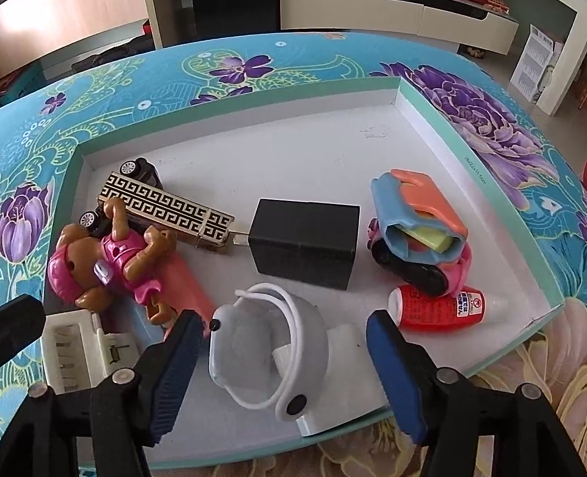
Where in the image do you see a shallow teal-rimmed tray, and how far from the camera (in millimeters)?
(435, 117), 220 millimeters

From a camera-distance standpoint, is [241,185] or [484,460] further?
[241,185]

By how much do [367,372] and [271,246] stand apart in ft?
0.235

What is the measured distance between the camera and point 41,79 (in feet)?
3.688

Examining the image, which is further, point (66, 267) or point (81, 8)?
point (81, 8)

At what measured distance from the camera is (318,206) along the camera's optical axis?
0.149m

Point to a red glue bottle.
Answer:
(440, 308)

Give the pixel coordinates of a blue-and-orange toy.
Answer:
[420, 217]

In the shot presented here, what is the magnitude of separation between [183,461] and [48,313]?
111 millimetres

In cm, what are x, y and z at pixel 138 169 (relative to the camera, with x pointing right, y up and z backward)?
(-9.9, 4.4, -17.6)

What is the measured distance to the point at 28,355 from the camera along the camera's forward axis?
0.137 metres

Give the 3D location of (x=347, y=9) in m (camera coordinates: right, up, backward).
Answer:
(0.234, 0.952, -1.015)

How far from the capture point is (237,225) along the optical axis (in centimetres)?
19.2

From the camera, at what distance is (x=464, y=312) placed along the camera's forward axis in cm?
14.2

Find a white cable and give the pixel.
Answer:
[269, 348]

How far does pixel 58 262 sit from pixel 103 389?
0.097 meters

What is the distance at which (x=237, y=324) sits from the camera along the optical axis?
0.437ft

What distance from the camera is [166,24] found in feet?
2.684

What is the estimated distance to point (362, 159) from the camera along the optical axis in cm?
22.4

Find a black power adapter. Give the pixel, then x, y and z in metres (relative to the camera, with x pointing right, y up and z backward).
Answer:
[304, 243], at (0.005, -0.002, -0.140)

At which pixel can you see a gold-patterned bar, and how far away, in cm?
(168,210), 16.2 cm

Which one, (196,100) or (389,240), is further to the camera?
(196,100)

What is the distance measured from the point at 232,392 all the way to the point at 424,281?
0.102m
